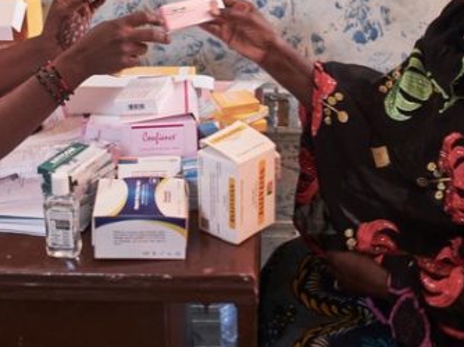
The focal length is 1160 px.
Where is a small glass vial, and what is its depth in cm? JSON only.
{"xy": [61, 219], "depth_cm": 144.6}
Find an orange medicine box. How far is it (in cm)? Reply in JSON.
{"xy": [236, 182], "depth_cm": 147.4}
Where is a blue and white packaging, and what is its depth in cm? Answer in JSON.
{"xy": [141, 218], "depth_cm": 143.5}
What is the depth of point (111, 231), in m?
1.440
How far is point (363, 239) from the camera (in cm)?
168.5
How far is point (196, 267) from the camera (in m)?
1.440
